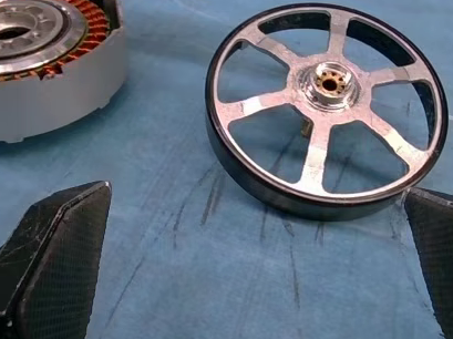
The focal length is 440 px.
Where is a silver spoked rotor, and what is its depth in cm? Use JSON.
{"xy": [328, 88], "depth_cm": 15.4}
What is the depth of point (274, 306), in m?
0.126
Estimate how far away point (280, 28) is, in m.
0.180
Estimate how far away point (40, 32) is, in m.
0.170
